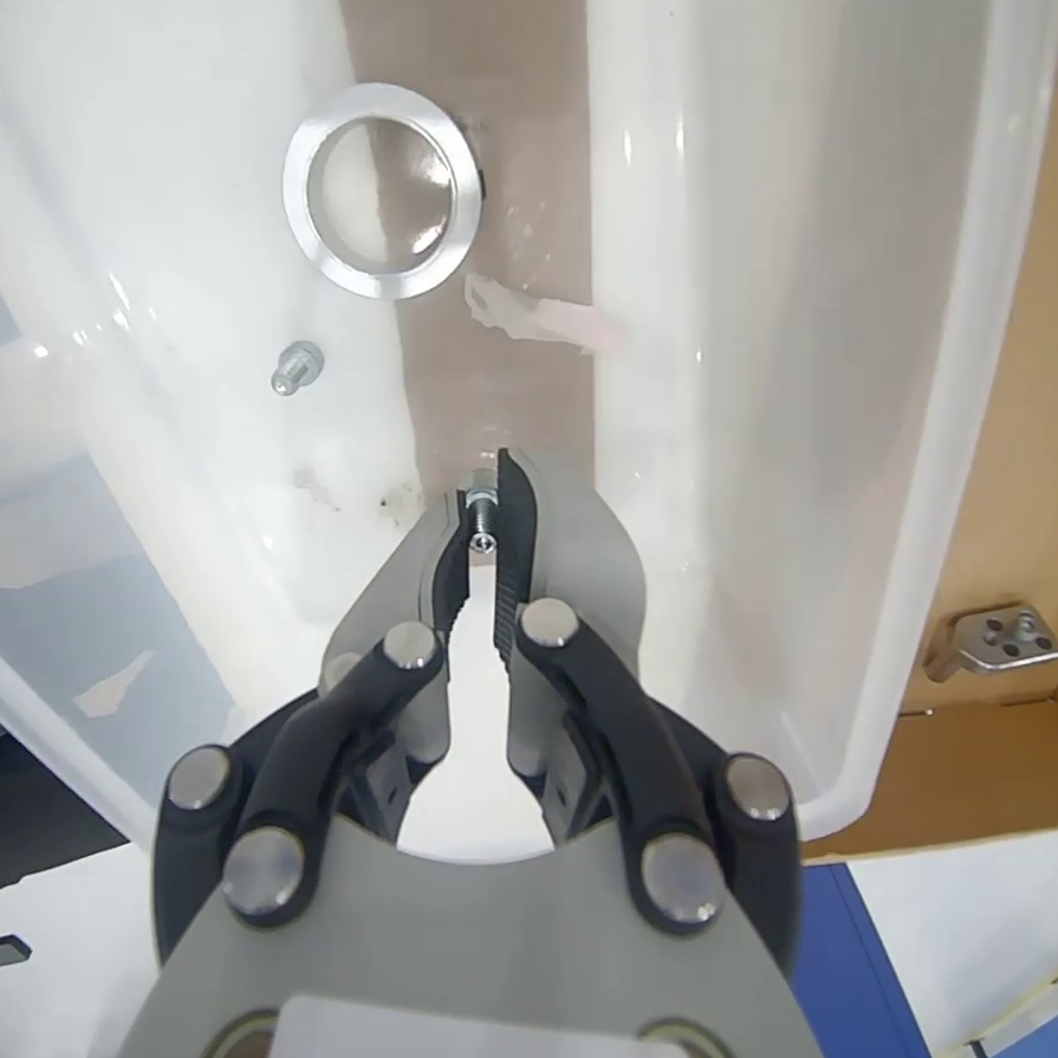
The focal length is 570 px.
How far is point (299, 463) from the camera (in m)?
0.197
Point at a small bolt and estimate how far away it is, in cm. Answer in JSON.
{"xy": [482, 517], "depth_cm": 12.4}
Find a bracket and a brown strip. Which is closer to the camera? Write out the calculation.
Bracket: at (998, 638), depth ≈ 23.4 cm
Brown strip: at (460, 46), depth ≈ 13.5 cm
Compare the depths: 13.5 < 23.4
Closer: brown strip
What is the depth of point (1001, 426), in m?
0.192
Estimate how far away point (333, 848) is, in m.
0.062
